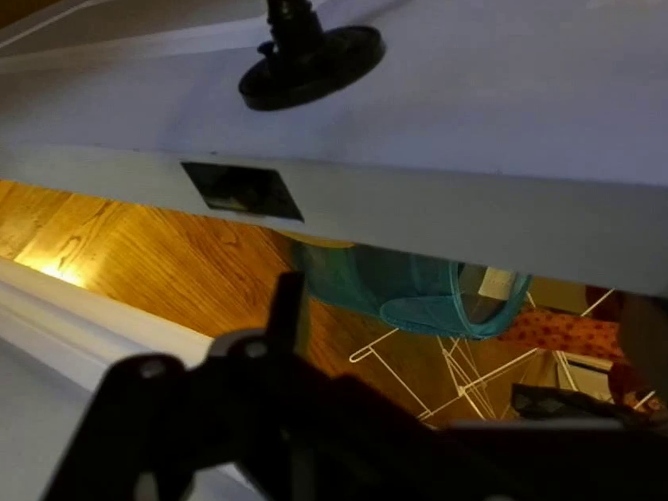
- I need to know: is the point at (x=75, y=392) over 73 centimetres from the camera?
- no
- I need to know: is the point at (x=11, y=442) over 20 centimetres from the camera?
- yes
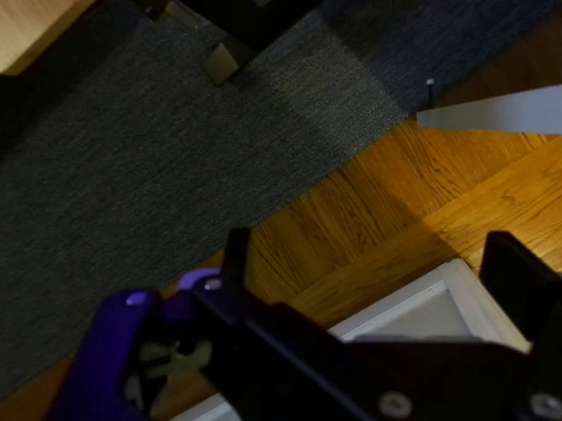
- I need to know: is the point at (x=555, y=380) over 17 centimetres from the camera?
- no
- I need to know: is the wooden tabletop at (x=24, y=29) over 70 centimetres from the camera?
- no
